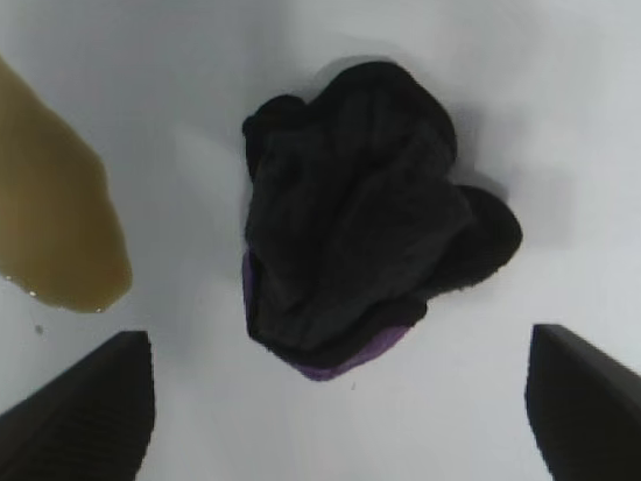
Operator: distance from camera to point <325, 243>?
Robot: 14.6 cm
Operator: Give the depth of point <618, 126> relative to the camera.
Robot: 16.3 cm
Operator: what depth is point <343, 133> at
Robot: 15.1 cm
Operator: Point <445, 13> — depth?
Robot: 16.7 cm
